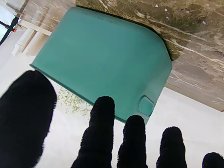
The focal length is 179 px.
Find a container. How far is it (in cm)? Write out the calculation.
Position in the image: (103, 58)
Opposite edges: (84, 101), (129, 21)
Size in the image = √((129 - 84)² + (101 - 21)²) = 92 px
True size ≈ 14.4 cm
Distance from the camera = focal length × true size / size in the image = 179 × 14.4 / 92 = 28.0 cm
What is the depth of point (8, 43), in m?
1.043
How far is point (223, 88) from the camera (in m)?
0.355
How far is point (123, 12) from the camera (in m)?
0.277
